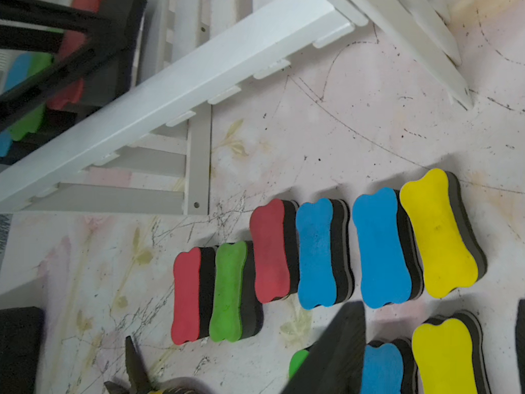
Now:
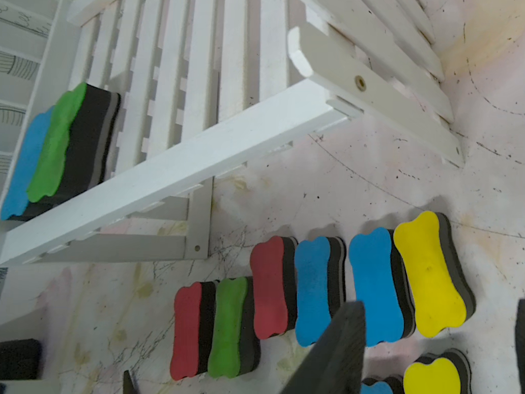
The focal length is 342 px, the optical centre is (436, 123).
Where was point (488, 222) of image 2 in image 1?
[500, 180]
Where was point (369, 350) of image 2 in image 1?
[374, 314]
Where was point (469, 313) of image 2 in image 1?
[481, 274]
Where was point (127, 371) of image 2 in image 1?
[129, 337]
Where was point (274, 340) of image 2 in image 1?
[276, 304]
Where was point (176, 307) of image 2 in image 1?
[176, 273]
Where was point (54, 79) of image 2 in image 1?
hidden
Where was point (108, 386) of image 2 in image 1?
[111, 352]
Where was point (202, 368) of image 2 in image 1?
[204, 333]
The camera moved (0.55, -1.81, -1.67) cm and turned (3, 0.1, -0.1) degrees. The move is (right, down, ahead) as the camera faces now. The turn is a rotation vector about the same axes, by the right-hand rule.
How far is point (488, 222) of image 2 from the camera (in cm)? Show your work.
In image 1: (500, 180)
Lens distortion: small, but non-square pixels can throw off triangulation
Estimated depth ≈ 24.5 cm
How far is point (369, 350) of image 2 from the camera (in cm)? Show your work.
In image 1: (374, 314)
Lens distortion: small, but non-square pixels can throw off triangulation
Estimated depth ≈ 25.4 cm
